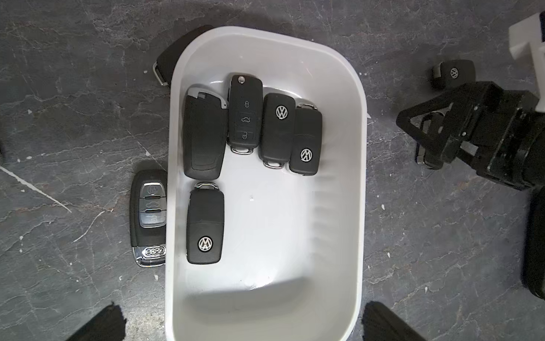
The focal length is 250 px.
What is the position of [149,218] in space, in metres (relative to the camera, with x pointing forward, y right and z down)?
(0.202, -0.106, 0.039)

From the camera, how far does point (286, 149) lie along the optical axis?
24.9cm

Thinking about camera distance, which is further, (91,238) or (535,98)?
(535,98)

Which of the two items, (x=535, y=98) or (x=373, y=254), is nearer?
(x=535, y=98)

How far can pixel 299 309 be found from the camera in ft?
0.847

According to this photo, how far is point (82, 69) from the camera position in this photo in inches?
7.70

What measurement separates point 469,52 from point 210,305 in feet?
1.521

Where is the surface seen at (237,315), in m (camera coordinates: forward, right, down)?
(0.240, -0.035, 0.135)

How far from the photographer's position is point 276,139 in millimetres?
246

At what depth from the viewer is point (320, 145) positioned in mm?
264

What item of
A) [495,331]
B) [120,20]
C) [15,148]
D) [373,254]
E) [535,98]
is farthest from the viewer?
[495,331]

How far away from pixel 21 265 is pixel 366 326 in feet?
0.816

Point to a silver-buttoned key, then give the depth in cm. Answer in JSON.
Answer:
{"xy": [147, 218], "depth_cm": 20.0}

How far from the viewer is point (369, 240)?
1.032 feet

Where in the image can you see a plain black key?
(173,52)

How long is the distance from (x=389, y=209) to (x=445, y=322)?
17.5 cm

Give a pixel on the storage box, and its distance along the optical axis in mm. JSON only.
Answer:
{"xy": [335, 218], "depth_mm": 253}

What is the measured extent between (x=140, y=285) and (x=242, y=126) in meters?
0.165

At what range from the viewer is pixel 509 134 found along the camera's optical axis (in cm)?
23.5

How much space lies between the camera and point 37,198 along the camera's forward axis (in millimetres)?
180
